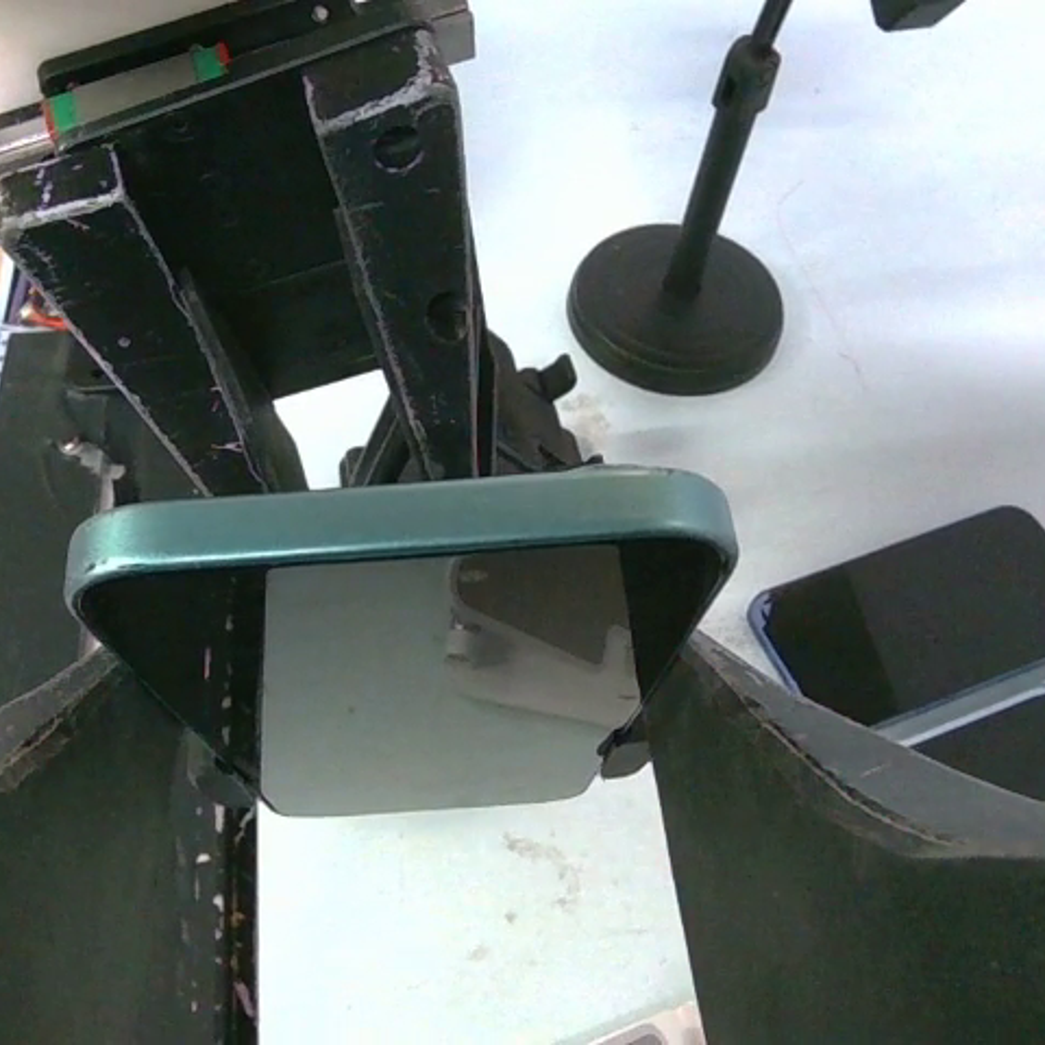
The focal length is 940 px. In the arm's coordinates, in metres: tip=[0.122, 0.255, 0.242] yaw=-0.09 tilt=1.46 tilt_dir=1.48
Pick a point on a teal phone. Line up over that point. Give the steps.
Teal phone: pixel (401, 641)
Where the gripper would land: (419, 916)
Error right in the picture ≈ -0.001 m
Error up in the picture ≈ -0.018 m (measured parallel to the ground, though from here the point appears above the landing spot)
Picture right, in the arm's axes = (cos(yaw), sin(yaw)) = (cos(-0.09), sin(-0.09)) = (0.996, -0.090)
Picture up, in the arm's axes = (-sin(yaw), cos(yaw)) = (0.090, 0.996)
Move = error right · picture right + error up · picture up = -0.001 · (0.996, -0.090) + (-0.018) · (0.090, 0.996) = (-0.003, -0.018) m
New position = tip + move = (0.122, 0.255) + (-0.003, -0.018) = (0.119, 0.237) m
Distance to move = √((-0.003)² + (-0.018)²) = 0.018 m
Lined up before the move (within 0.02 m)? 0.018 < 0.02, so yes
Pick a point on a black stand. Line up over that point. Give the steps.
Black stand: pixel (678, 303)
Where the gripper would land: (419, 916)
Error right in the picture ≈ 0.134 m
Error up in the picture ≈ 0.294 m
Picture right, in the arm's axes = (cos(yaw), sin(yaw)) = (cos(-0.09), sin(-0.09)) = (0.996, -0.090)
Picture up, in the arm's axes = (-sin(yaw), cos(yaw)) = (0.090, 0.996)
Move = error right · picture right + error up · picture up = 0.134 · (0.996, -0.090) + 0.294 · (0.090, 0.996) = (0.160, 0.281) m
New position = tip + move = (0.122, 0.255) + (0.160, 0.281) = (0.282, 0.536) m
Distance to move = √(0.160² + 0.281²) = 0.323 m
Lined up before the move (within 0.02 m)? 0.323 ≥ 0.02, so no
